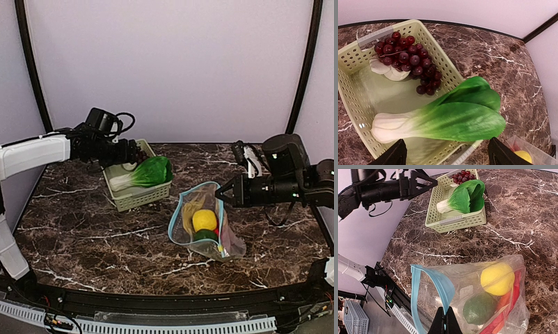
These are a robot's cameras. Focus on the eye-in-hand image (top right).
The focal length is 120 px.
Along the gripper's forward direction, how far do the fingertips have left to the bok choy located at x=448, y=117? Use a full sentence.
Only counting the approach direction, the bok choy located at x=448, y=117 is forward of the fingertip plane by 7 centimetres.
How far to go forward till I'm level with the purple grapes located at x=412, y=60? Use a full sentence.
Ignoring sideways offset, the purple grapes located at x=412, y=60 are ahead of the fingertips along the gripper's axis by 15 centimetres.
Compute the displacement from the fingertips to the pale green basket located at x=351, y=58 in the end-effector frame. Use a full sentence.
The TCP reaches the pale green basket located at x=351, y=58 after a tool-frame translation of 20 centimetres to the left, 6 centimetres up and 13 centimetres forward.
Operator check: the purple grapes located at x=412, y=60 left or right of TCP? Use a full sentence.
To line up with the purple grapes located at x=412, y=60, the gripper must shift left.
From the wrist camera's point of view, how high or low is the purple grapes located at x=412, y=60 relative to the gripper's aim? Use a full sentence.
From the hand camera's perspective, the purple grapes located at x=412, y=60 are offset from the gripper centerline by 4 centimetres up.
